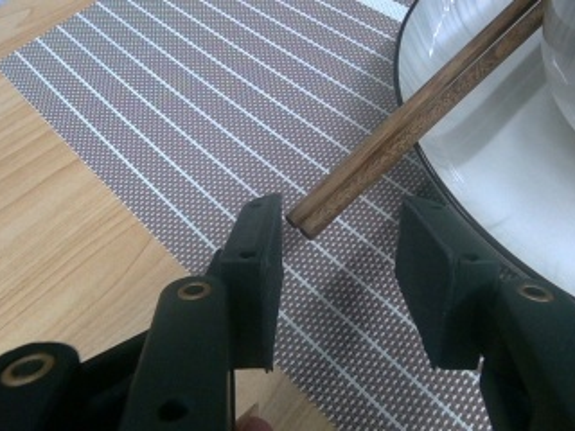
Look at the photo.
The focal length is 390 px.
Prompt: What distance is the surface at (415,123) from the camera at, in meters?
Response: Around 0.108 meters.

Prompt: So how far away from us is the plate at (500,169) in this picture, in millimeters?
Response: 134 millimeters from the camera.

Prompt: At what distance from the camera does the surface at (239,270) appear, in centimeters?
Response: Close to 7.5 centimeters.

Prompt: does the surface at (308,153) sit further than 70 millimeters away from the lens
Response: Yes

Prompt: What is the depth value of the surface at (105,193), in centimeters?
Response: The surface at (105,193) sits about 16.1 centimeters away.

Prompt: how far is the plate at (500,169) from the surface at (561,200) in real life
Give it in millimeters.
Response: roughly 22 millimeters

